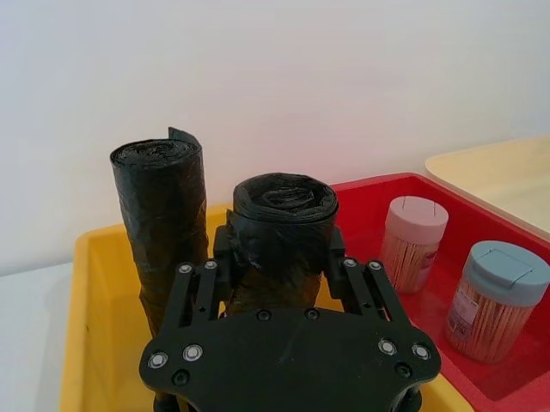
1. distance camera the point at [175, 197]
180 mm.
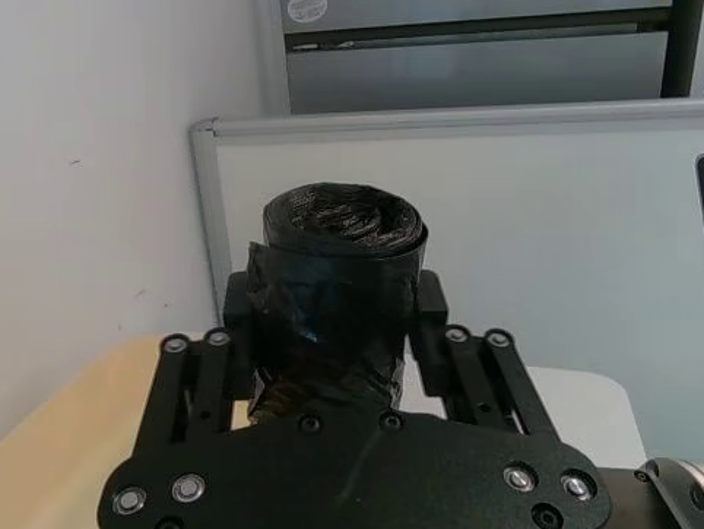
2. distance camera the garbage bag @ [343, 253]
143 mm.
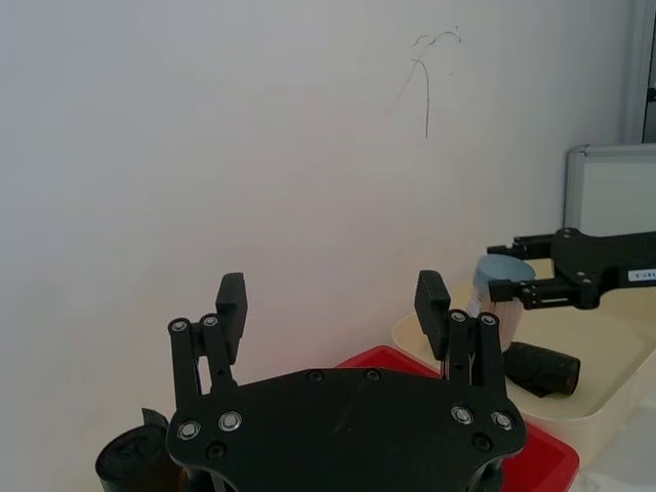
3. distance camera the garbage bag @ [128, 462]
259 mm.
